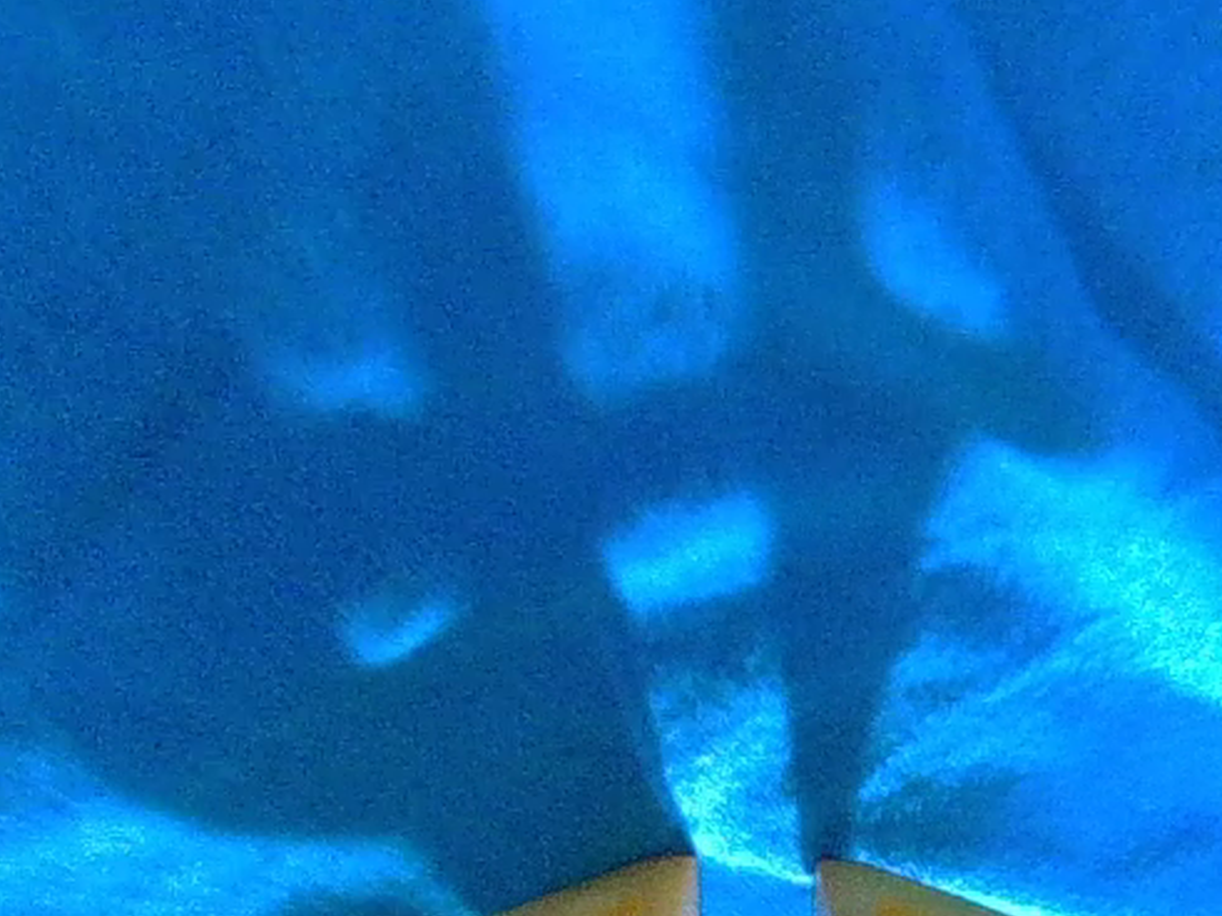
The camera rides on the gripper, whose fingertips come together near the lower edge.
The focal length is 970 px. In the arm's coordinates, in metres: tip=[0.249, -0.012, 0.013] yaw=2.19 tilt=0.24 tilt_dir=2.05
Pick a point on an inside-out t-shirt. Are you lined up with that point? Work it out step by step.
Inside-out t-shirt: at (1016, 533)
Where the gripper would land: (748, 888)
Gap right in the image ≈ 0.023 m
Gap up in the image ≈ 0.037 m
Image right, in the arm's axes = (cos(yaw), sin(yaw)) = (cos(2.19), sin(2.19)) = (-0.580, 0.814)
Image up, in the arm's axes = (-sin(yaw), cos(yaw)) = (-0.814, -0.580)
Move = gap right · image right + gap up · image up = 0.023 · (-0.580, 0.814) + 0.037 · (-0.814, -0.580) = (-0.043, -0.003) m
Target = tip + move = (0.249, -0.012) + (-0.043, -0.003) = (0.206, -0.015) m
Distance to move = √((-0.043)² + (-0.003)²) = 0.043 m
Lined up (within 0.02 m)? 0.043 ≥ 0.02, so no
